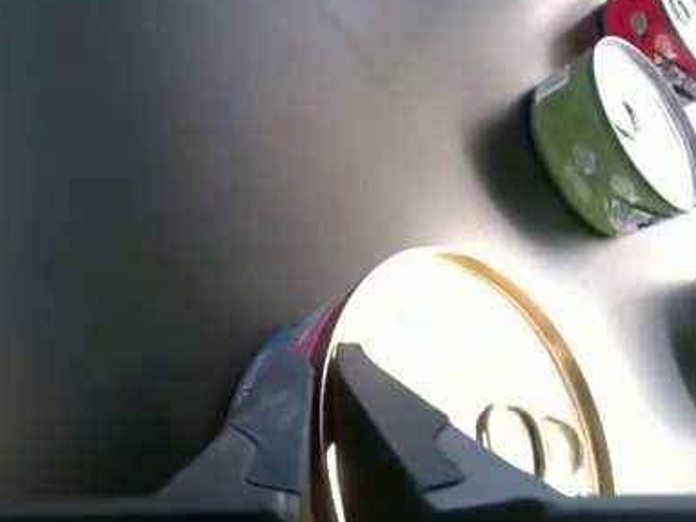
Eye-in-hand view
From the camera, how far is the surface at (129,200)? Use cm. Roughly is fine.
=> 12 centimeters
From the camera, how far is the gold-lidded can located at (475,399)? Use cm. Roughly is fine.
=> 12 centimeters
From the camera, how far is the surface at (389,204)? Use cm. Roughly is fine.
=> 18 centimeters
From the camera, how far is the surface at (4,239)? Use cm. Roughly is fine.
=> 10 centimeters
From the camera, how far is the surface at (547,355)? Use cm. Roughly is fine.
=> 14 centimeters
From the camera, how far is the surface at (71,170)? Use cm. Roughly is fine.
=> 12 centimeters
